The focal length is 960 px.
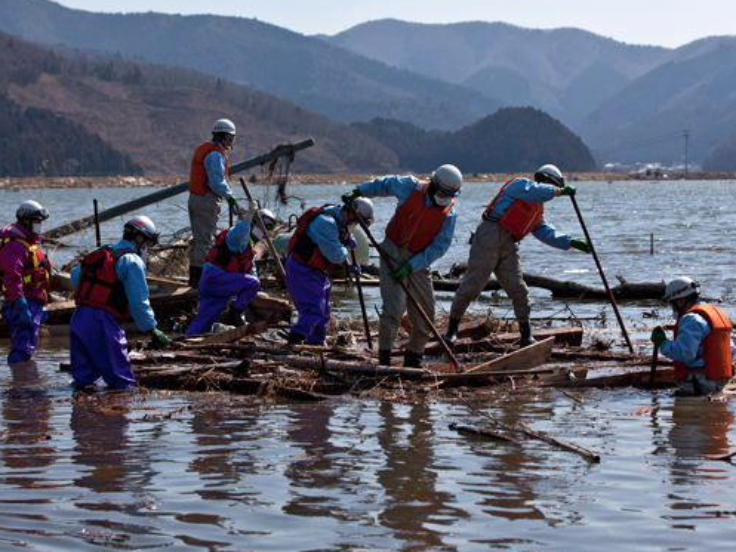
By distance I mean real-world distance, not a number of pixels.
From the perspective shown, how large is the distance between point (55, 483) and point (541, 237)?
6.41 m

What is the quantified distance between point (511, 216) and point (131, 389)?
437cm

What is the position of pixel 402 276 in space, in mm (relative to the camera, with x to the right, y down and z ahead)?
(312, 0, 8846)

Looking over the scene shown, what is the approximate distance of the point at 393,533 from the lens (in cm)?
511

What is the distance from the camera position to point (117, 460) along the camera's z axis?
256 inches

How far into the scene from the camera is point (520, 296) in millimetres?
10414

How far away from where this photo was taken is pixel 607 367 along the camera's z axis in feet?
32.3

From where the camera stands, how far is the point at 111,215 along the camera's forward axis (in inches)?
723

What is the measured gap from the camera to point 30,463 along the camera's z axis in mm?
6392

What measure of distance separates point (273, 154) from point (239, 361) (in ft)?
21.6

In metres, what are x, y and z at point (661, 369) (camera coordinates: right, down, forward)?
(2.81, 0.89, 9.32)

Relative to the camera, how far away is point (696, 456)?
6.73 meters

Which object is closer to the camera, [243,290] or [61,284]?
[243,290]

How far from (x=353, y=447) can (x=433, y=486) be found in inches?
43.3

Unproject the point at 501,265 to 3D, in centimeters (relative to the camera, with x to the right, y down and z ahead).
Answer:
(145, -11, 1052)

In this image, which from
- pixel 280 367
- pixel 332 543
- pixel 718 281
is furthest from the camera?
pixel 718 281

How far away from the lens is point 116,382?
28.4ft

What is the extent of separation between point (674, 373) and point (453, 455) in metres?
3.27

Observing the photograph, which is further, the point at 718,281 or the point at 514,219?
the point at 718,281

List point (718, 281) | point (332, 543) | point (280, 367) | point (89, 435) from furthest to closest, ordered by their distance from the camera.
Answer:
point (718, 281) → point (280, 367) → point (89, 435) → point (332, 543)

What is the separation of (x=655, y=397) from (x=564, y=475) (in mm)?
2990

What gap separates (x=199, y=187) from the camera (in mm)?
12968

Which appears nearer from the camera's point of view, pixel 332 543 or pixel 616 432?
pixel 332 543
